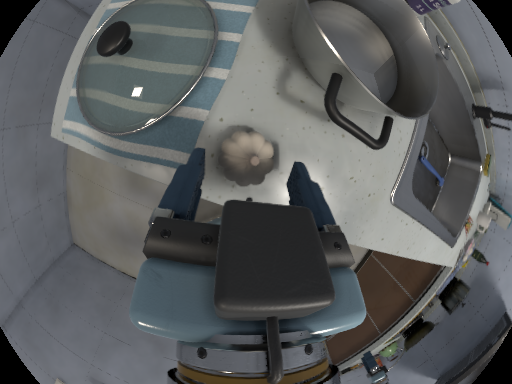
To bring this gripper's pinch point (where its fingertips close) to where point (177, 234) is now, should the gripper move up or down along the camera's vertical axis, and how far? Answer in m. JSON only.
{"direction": "down", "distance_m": 0.040}

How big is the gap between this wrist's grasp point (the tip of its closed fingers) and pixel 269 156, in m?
0.022

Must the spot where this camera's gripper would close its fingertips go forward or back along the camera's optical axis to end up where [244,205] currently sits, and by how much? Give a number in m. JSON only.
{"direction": "back", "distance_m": 0.101}

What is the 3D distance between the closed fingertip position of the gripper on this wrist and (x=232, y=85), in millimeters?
91

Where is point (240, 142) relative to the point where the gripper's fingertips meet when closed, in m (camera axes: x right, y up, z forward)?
(-0.007, 0.021, -0.007)

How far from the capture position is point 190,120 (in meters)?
0.165

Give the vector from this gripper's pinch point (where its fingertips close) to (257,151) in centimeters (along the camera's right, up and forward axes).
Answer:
(0.8, 1.3, -0.8)

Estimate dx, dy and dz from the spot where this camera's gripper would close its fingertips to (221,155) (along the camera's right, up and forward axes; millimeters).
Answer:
(-25, 11, 1)

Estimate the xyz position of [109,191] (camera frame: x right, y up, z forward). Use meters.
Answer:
(-1.043, 0.004, 0.933)

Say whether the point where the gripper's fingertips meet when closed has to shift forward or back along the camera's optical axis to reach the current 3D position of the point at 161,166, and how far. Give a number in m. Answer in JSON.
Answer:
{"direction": "forward", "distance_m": 0.021}

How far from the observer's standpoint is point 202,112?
163 mm

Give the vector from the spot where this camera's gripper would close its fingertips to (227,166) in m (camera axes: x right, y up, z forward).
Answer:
(-0.019, 0.000, -0.001)

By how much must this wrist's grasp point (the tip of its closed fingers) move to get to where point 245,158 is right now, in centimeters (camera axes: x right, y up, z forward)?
(-0.2, 0.6, -1.1)

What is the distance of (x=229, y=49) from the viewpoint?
0.142 meters

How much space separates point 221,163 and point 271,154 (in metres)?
0.047

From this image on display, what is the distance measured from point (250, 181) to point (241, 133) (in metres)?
0.046

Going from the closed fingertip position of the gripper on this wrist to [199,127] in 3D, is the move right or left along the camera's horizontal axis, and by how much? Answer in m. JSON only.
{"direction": "left", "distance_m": 0.053}

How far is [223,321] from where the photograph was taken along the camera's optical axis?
0.143ft

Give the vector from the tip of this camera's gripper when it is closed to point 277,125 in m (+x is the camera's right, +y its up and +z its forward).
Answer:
(0.030, 0.049, 0.021)
